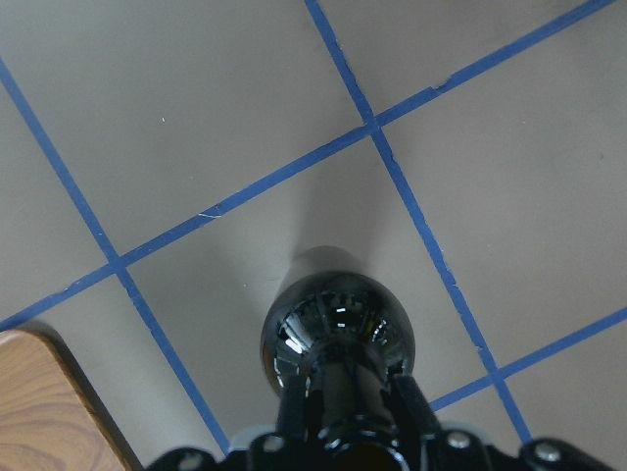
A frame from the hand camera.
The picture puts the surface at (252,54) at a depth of 361mm.
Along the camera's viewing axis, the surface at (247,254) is 385mm out.
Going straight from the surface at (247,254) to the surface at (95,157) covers 148mm.
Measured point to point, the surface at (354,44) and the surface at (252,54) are 81mm apart.
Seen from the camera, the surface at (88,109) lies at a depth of 369mm.
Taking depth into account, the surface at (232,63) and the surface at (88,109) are 123mm apart.
